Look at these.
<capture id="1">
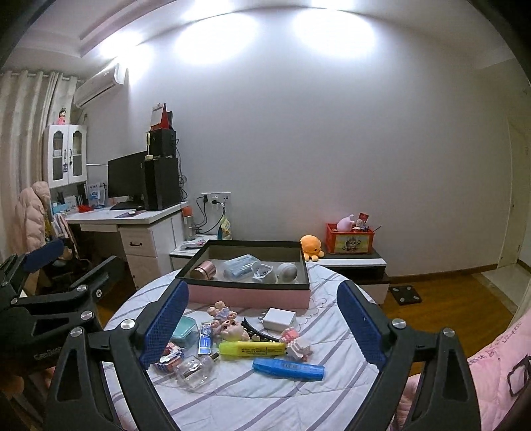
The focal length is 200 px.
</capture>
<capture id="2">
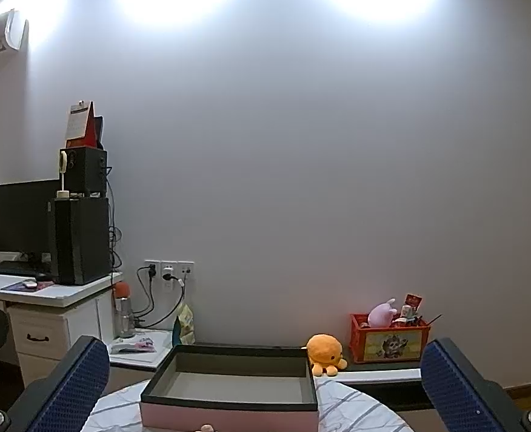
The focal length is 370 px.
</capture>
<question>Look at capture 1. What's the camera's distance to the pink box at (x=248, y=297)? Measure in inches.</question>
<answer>14.7 inches.</answer>
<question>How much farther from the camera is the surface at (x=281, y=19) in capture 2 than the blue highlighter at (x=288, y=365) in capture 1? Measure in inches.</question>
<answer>54.8 inches.</answer>
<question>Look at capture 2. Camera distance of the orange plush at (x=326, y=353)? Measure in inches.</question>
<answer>52.4 inches.</answer>
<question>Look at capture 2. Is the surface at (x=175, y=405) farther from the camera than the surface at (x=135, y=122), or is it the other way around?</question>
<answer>The surface at (x=135, y=122).</answer>
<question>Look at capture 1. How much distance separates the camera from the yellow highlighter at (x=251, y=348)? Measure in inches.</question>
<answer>10.3 inches.</answer>
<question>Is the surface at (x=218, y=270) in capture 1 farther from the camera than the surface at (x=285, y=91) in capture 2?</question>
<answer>No.</answer>
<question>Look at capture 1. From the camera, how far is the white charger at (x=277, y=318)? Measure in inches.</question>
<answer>12.7 inches.</answer>
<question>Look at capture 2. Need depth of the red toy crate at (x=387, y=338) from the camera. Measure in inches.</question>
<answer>55.0 inches.</answer>
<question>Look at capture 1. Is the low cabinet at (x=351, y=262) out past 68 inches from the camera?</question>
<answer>No.</answer>
